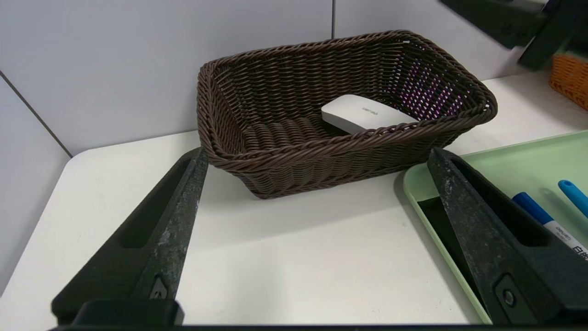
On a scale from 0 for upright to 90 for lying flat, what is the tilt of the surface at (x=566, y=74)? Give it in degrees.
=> 18
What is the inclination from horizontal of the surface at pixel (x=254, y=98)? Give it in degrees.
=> 80
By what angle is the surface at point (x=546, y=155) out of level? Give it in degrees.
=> 1
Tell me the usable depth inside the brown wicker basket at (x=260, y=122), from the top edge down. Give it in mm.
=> 95
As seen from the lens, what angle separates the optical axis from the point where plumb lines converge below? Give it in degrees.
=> 44
